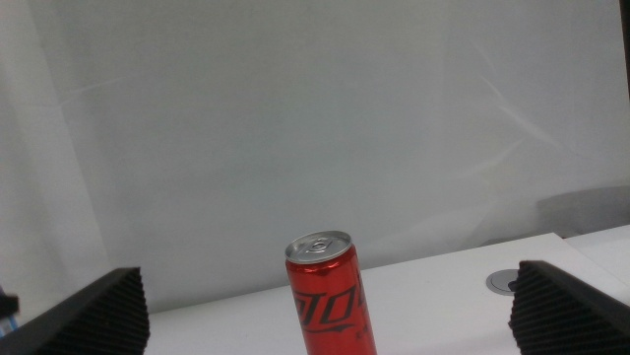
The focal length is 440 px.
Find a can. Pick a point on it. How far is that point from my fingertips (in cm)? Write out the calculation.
Where the fingertips would meet: at (336, 300), depth ≈ 11.9 cm
Can: at (322, 261), depth ≈ 30.1 cm
Forward = object depth − fingertip depth = 30.1 − 11.9 = 18.2 cm
Right of the fingertips ≈ 0.2 cm
Down from the fingertips ≈ 2.3 cm
Distance = √(forward² + right² + down²) = √(18.2² + 0.2² + 2.3²) = 18.3 cm
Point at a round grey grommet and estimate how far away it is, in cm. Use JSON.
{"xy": [502, 280], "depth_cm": 50.4}
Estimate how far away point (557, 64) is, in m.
0.578
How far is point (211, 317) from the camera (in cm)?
57.3
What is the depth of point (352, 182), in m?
0.591
